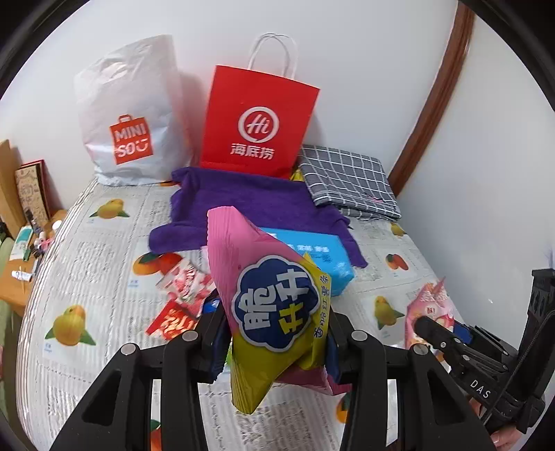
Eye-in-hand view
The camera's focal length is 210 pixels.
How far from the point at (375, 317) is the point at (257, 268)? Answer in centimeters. 31.6cm
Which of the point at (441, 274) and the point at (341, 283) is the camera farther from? the point at (441, 274)
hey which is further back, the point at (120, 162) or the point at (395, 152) the point at (395, 152)
